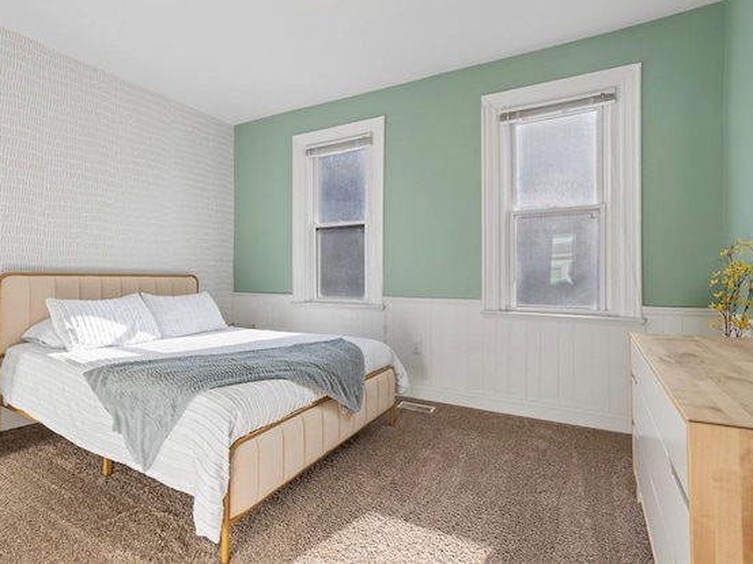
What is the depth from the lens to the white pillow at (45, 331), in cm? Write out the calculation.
Opposite edges: (21, 338), (60, 338)
Real size across the view ≈ 24.9 cm
Apparent size = 60 − 21 = 39 px
Focal length ≈ 400 px
Depth = focal length × real size ÷ apparent size = 400 × 24.9 ÷ 39 = 255.4 cm
